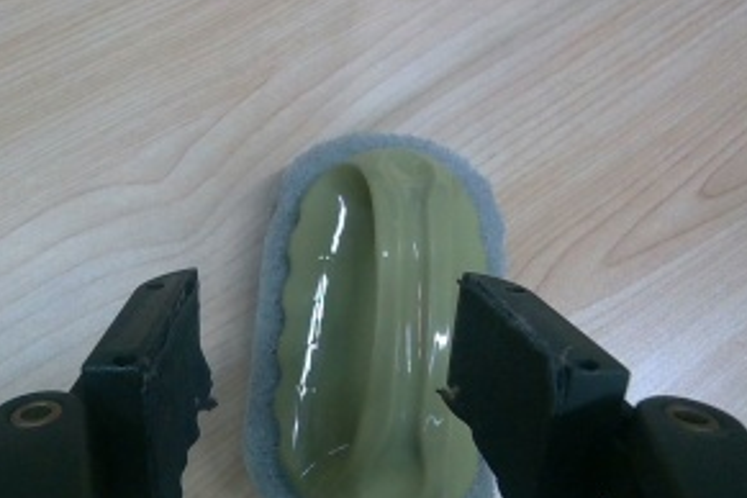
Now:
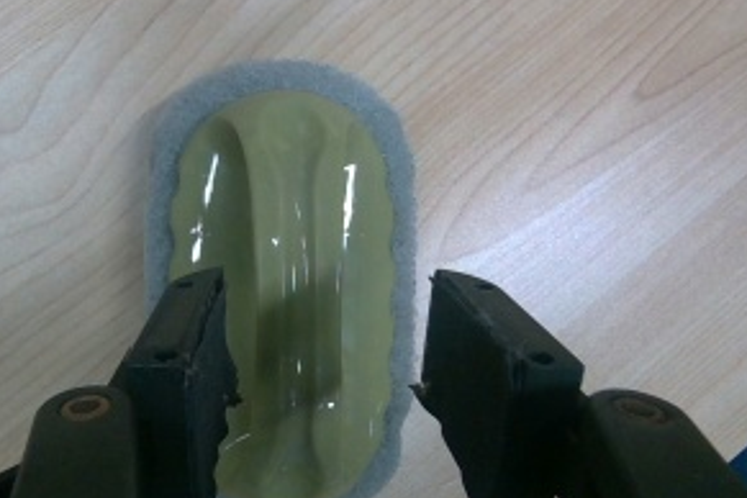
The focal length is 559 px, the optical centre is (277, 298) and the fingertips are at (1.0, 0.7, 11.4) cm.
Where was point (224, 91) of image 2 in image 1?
[342, 152]
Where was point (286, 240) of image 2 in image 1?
[400, 248]
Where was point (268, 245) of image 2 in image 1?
[382, 257]
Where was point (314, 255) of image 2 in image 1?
[429, 269]
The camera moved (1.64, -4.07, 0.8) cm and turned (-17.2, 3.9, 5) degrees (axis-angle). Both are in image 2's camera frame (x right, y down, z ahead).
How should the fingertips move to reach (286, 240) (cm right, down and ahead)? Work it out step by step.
Match in image 1: (400, 248)
Lens distortion: small
Without the rotation = (400, 248) rotated by (17.2, -3.9, -5) degrees = (356, 61)
Parallax in y = 61 - 240 = -179 px
Pixels from centre = 61 - 298 = -237 px
Depth = (focal length × move down - pixels from centre × move ahead) / parallax = (559 × (-4.07) - (-237) × 0.8) / (-179) = (-2275.13 - (-189.6)) / (-179) = -2085.53 / (-179) = 11.7 cm
Right of the camera = (x - centre x) × depth / focal length = (286 - 277) × 11.7 / 559 = 0.2 cm
Down from the camera = (y - centre y) × depth / focal length = (240 - 298) × 11.7 / 559 = -1.2 cm
From the fingertips = (right, down, depth) - fingertips = (0.2, -1.2, 11.7) - (1.0, 0.7, 11.4) = (-0.8, -1.9, 0.3) cm
Between the fingers? maybe
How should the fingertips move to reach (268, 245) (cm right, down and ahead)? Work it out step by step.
Match in image 1: (382, 257)
Lens distortion: small
Without the rotation = (382, 257) rotated by (17.2, -3.9, -5) degrees = (337, 72)
Parallax in y = 72 - 245 = -173 px
Pixels from centre = 72 - 298 = -226 px
Depth = (focal length × move down - pixels from centre × move ahead) / parallax = (559 × (-4.07) - (-226) × 0.8) / (-173) = (-2275.13 - (-180.8)) / (-173) = -2094.33 / (-173) = 12.1 cm
Right of the camera = (x - centre x) × depth / focal length = (268 - 277) × 12.1 / 559 = -0.2 cm
Down from the camera = (y - centre y) × depth / focal length = (245 - 298) × 12.1 / 559 = -1.1 cm
From the fingertips = (right, down, depth) - fingertips = (-0.2, -1.1, 12.1) - (1.0, 0.7, 11.4) = (-1.2, -1.8, 0.7) cm
Between the fingers? maybe
